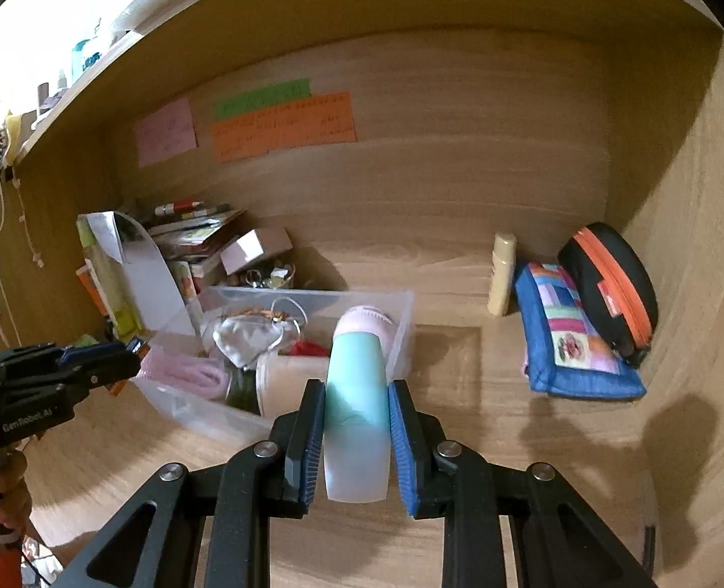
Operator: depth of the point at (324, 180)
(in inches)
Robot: Somewhere near 15.0 inches.
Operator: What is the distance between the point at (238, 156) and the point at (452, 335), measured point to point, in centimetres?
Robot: Looks like 37.0 centimetres.
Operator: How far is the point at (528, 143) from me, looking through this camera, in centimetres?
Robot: The camera is 29.2 centimetres from the point at (528, 143).
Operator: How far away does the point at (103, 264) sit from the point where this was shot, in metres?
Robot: I'd say 0.351 metres.
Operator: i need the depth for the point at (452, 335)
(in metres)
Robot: Maybe 0.351 metres.
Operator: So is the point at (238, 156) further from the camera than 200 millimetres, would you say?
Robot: yep
